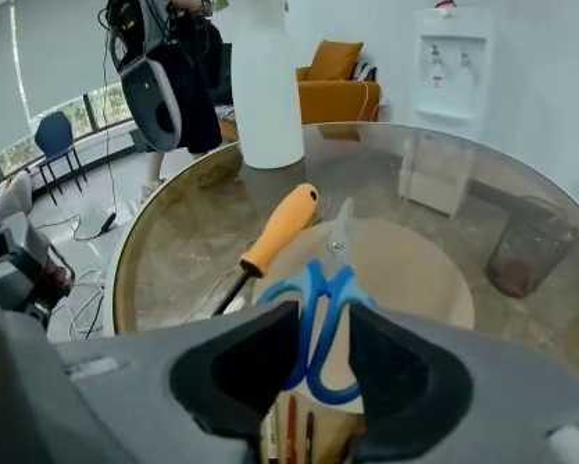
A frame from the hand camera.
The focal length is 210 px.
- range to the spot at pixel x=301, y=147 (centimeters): 28.9
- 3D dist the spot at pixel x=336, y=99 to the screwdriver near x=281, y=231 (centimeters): 102.8
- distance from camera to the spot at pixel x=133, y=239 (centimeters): 20.5
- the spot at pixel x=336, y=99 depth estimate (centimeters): 90.1
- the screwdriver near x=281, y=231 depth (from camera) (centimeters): 15.2
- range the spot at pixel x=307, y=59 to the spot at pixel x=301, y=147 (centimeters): 166.1
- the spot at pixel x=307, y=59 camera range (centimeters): 135.2
